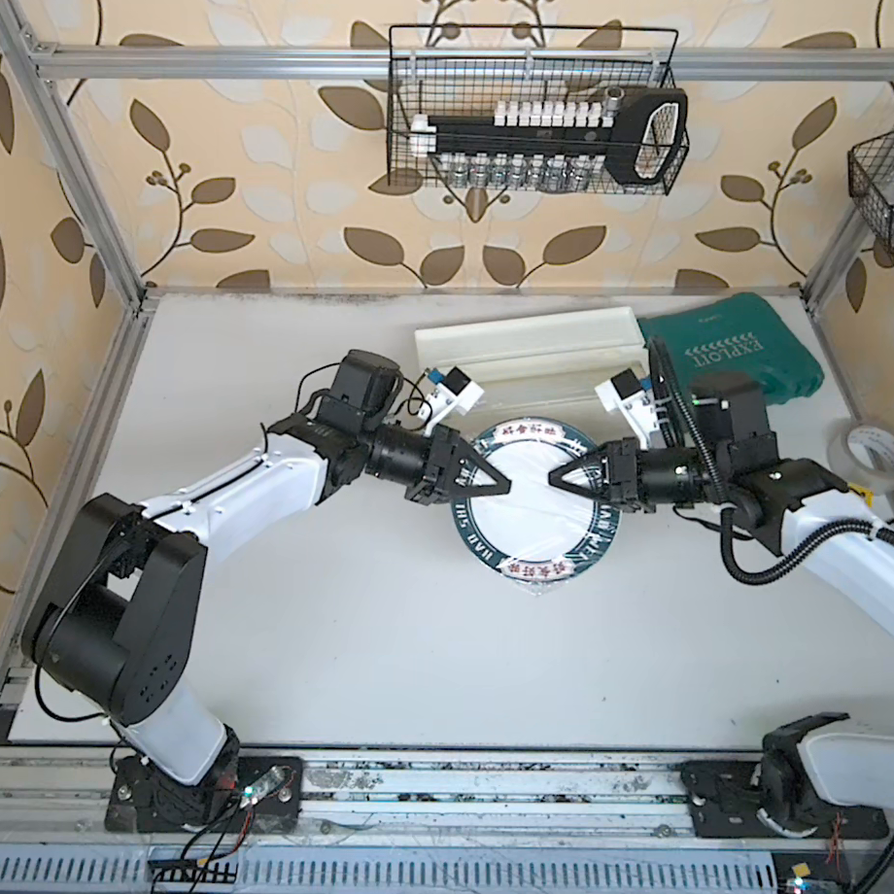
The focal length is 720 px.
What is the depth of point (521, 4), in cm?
89.4
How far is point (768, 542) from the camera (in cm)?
60.8
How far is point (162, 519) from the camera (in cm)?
49.5
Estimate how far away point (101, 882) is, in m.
0.716
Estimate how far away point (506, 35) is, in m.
0.924
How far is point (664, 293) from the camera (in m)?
1.260
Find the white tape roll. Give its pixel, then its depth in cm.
(865, 452), 102.4 cm
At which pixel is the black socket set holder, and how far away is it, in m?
(638, 136), 0.856 m
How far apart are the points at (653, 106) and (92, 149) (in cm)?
79.3
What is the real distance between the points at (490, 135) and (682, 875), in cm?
80.8
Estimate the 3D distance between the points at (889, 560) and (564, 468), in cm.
31.2
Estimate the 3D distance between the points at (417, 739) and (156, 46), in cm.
91.5
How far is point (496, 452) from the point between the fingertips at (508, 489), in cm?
4.2
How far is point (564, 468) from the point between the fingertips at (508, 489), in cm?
6.4
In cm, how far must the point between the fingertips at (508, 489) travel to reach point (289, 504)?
26.3
